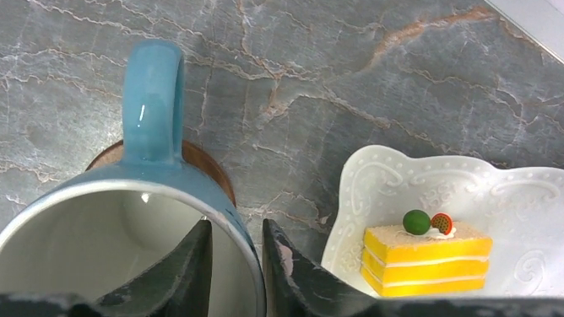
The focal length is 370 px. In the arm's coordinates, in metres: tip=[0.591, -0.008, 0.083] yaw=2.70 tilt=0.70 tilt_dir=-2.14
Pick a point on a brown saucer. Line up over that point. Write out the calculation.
Brown saucer: pixel (204, 158)
Going straight down, the gripper lands at: (225, 195)
Error right in the picture ≈ -0.011 m
Error up in the picture ≈ 0.021 m
Picture right, in the arm's axes = (cos(yaw), sin(yaw)) = (cos(2.70), sin(2.70)) = (-0.904, 0.427)
Picture up, in the arm's axes = (-sin(yaw), cos(yaw)) = (-0.427, -0.904)
Move = error right · picture right + error up · picture up = -0.011 · (-0.904, 0.427) + 0.021 · (-0.427, -0.904) = (0.001, -0.024) m
Goal = tip + move = (0.591, -0.008) + (0.001, -0.024) = (0.592, -0.032) m
Length of the move = √(0.001² + (-0.024)²) = 0.024 m
Lined up already (within 0.02 m)? 0.024 ≥ 0.02, so no
